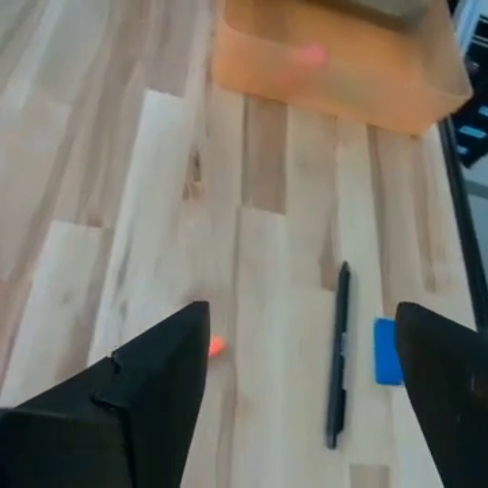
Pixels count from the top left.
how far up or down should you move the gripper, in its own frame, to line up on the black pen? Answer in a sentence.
I'd say 16.3 centimeters down.
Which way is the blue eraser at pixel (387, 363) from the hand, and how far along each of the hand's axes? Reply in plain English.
Roughly 8.0 centimeters to the right, 14.9 centimeters down and 19.8 centimeters forward.
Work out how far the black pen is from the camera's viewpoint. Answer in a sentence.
The black pen sits about 31.3 centimeters away.
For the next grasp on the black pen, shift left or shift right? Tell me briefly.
Right, as far as I can tell.
